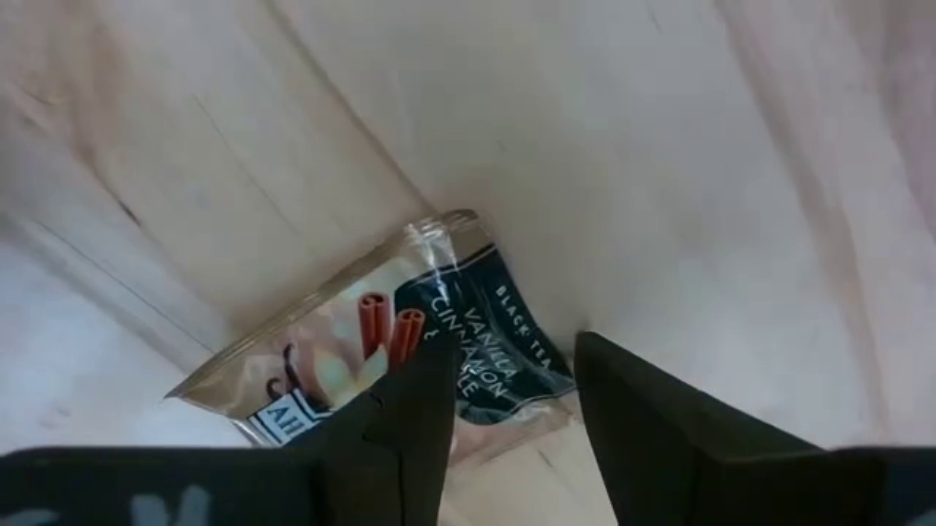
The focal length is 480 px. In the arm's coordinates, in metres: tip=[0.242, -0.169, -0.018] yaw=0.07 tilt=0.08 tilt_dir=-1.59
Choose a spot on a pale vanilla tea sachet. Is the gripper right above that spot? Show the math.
Pale vanilla tea sachet: pixel (388, 351)
Going straight down, the gripper lands at: (514, 347)
Gap right in the image ≈ -0.027 m
Gap up in the image ≈ 0.004 m
Image right, in the arm's axes = (cos(yaw), sin(yaw)) = (cos(0.07), sin(0.07)) = (0.998, 0.070)
Image up, in the arm's axes = (-sin(yaw), cos(yaw)) = (-0.070, 0.998)
Move = gap right · image right + gap up · image up = -0.027 · (0.998, 0.070) + 0.004 · (-0.070, 0.998) = (-0.027, 0.002) m
Goal = tip + move = (0.242, -0.169) + (-0.027, 0.002) = (0.215, -0.167) m
Distance to move = √((-0.027)² + 0.002²) = 0.027 m
Lined up (within 0.02 m)? 0.027 ≥ 0.02, so no
